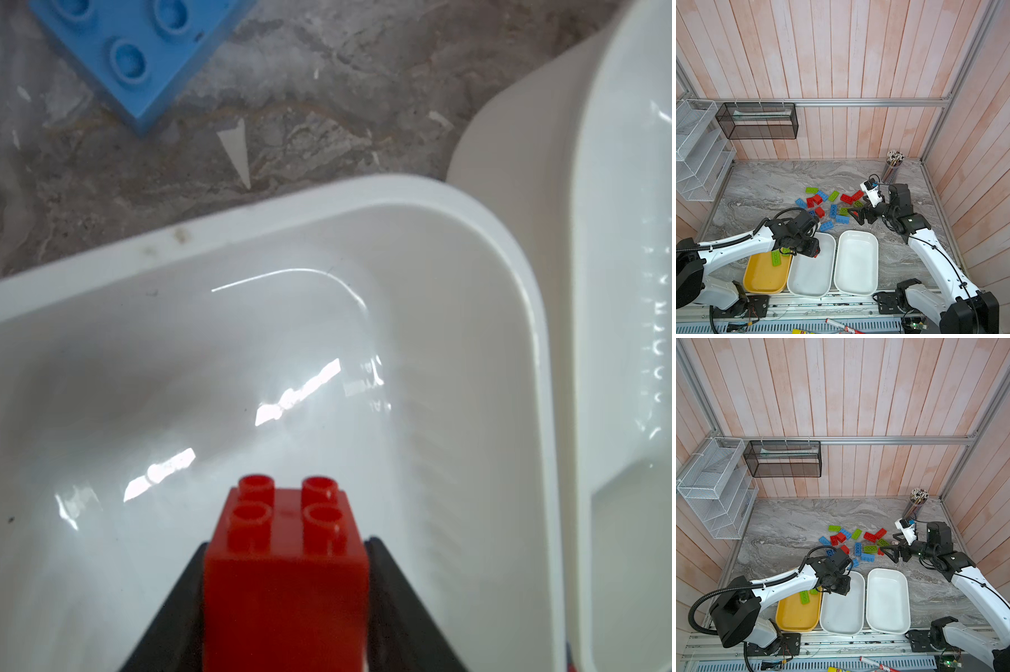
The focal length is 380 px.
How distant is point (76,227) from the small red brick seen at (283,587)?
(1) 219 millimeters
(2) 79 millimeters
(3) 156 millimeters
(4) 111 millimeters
4

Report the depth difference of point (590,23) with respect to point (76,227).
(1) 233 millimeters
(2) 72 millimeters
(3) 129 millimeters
2

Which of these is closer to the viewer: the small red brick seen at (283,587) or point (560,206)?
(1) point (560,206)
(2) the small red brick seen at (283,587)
2

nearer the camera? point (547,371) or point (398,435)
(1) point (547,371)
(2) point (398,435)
1

